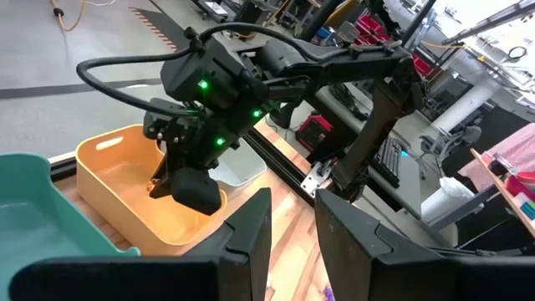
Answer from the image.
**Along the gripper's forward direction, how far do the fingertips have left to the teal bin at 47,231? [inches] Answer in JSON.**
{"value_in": 7.3}

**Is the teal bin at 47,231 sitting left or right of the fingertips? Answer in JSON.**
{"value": "left"}

